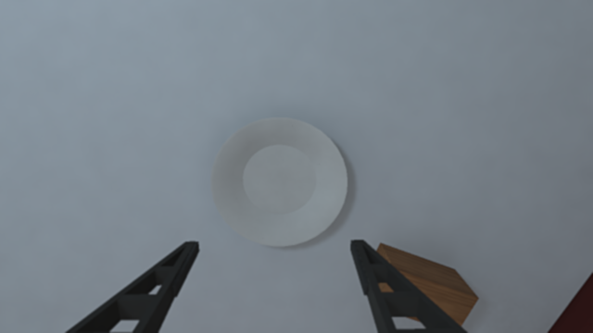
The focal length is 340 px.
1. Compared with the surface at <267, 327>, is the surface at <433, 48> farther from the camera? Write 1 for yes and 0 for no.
0
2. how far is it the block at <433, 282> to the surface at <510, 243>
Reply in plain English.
Just about 12.9 centimetres.
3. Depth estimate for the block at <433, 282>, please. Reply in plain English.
I'd say 36.7 centimetres.
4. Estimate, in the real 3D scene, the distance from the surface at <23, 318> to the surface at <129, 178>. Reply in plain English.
~23.9 centimetres
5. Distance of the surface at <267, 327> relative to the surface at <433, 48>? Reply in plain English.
My estimate is 38.5 centimetres.
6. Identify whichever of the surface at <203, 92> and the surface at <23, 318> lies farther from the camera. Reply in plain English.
The surface at <23, 318>, by depth.
